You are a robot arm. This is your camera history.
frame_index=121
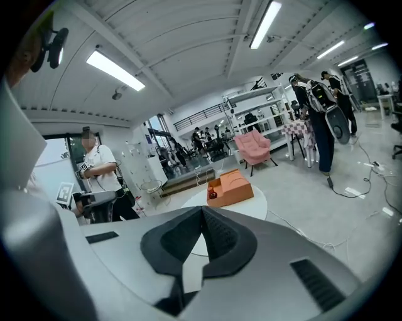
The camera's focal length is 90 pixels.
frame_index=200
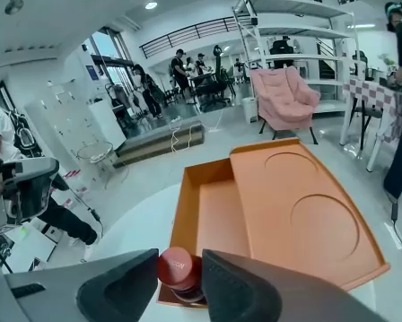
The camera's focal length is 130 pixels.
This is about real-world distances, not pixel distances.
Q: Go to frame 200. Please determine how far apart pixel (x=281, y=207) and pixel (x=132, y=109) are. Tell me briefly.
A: Looks like 475 cm.
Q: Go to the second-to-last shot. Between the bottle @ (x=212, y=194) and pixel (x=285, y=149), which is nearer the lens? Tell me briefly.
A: Closer: the bottle @ (x=212, y=194)
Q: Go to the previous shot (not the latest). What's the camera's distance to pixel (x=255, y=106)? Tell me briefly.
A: The camera is 226 cm from pixel (x=255, y=106).
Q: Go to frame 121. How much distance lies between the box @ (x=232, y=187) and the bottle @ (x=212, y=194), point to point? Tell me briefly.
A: Approximately 11 cm.
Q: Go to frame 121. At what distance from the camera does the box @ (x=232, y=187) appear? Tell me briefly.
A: It's 46 cm away.
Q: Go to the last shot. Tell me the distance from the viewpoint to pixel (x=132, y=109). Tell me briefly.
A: Approximately 395 cm.
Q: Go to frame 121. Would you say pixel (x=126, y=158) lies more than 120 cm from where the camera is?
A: yep
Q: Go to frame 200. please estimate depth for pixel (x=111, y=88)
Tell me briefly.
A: Its depth is about 333 cm.
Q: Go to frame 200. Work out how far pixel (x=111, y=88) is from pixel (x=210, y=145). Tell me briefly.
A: Roughly 357 cm in a straight line.
